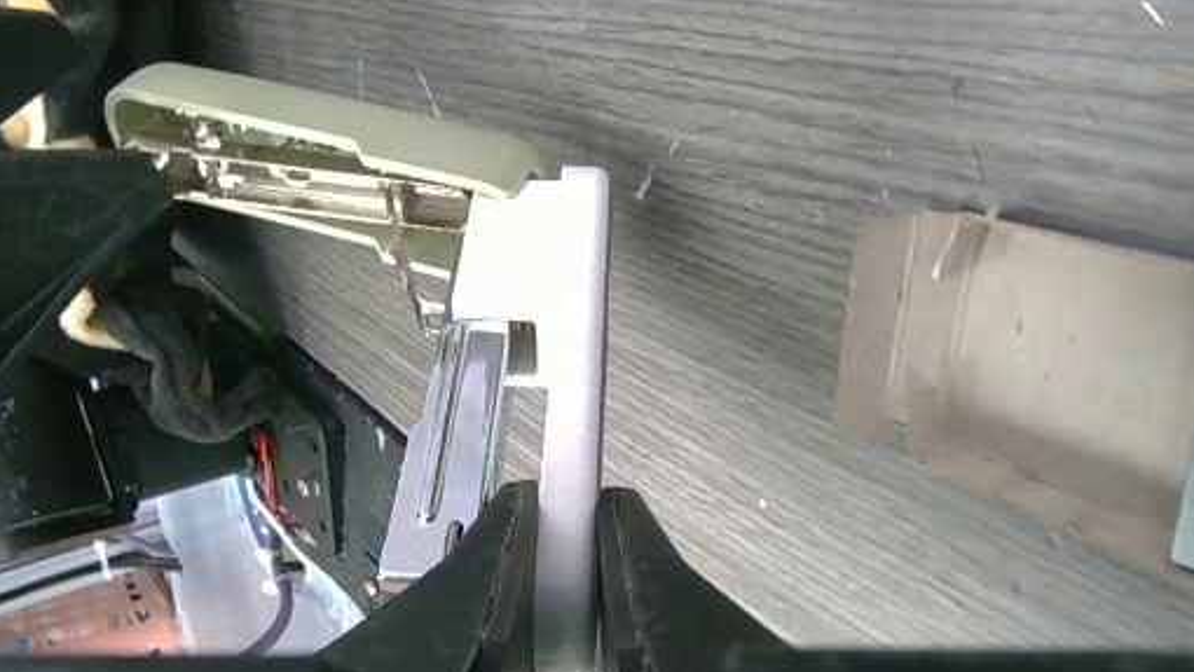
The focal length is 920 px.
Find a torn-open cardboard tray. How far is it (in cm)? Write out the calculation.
Location: (1040, 361)
Endpoints: (1080, 537), (1141, 253)
Size in pixels = sqrt((1141 - 1080)**2 + (537 - 253)**2) = 290 px
Physical size ~ 4.2 cm
Depth = focal length * physical size / size in pixels = 920 * 4.2 / 290 = 13.3 cm
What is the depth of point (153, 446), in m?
0.40
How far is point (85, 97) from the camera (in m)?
0.32
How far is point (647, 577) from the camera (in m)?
0.10
